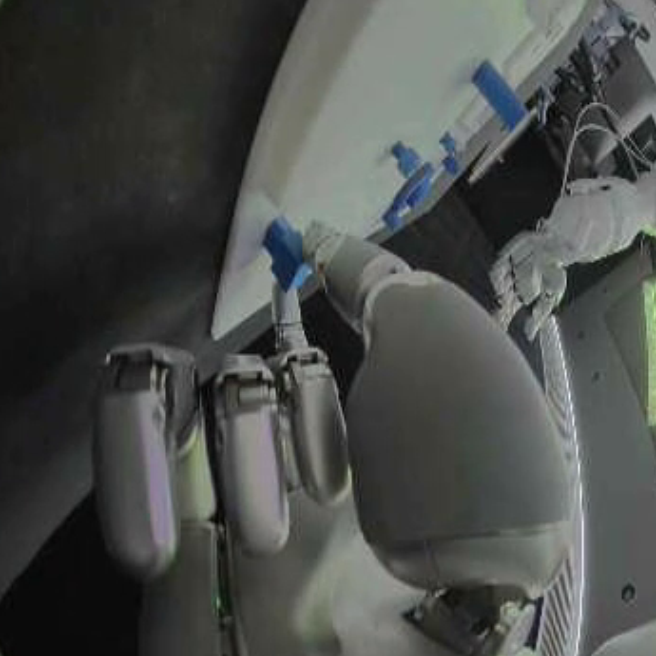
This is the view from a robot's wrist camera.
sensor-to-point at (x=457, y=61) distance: 8.6 cm
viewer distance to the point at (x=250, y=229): 11.1 cm
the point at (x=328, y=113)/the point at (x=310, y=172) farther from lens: The point at (x=310, y=172)
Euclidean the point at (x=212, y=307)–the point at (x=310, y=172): 9.7 cm
